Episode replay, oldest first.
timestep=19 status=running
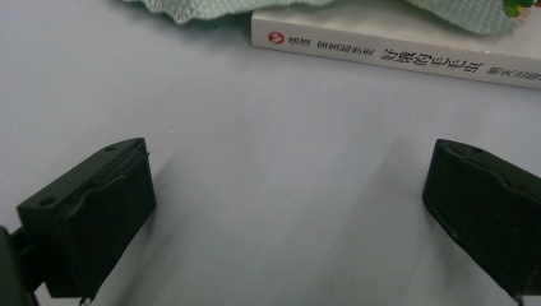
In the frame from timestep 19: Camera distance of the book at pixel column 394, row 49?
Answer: 0.109 metres.
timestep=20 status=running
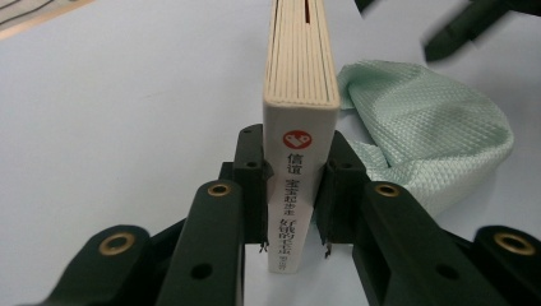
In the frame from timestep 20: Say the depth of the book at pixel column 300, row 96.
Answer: 0.070 metres.
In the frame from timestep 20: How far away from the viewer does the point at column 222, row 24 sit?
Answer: 0.321 metres.
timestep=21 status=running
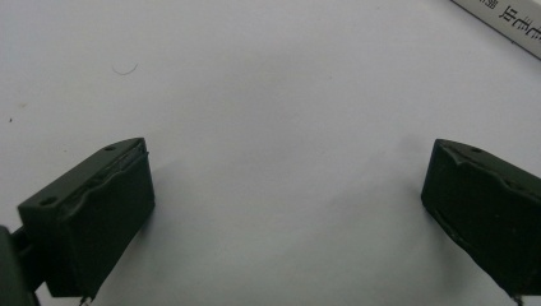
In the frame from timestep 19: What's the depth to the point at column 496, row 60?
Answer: 0.106 metres.
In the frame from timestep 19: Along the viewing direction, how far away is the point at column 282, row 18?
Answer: 0.108 metres.
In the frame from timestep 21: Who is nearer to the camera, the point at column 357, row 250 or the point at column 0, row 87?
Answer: The point at column 357, row 250.
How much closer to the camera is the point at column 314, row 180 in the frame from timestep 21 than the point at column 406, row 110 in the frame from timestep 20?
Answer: 0.111 metres.
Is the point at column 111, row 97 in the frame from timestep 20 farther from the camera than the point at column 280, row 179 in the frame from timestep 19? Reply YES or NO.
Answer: YES.
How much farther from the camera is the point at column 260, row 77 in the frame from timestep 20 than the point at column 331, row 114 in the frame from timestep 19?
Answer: 0.154 metres.
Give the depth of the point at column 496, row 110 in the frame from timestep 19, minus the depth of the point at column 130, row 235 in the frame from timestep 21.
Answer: 0.037 metres.
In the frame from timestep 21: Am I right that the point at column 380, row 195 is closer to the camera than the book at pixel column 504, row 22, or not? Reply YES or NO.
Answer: YES.
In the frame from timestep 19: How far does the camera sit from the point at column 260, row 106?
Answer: 0.111 metres.
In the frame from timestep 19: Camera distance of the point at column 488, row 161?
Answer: 0.065 metres.
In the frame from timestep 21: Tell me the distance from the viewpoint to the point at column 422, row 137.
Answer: 0.105 metres.
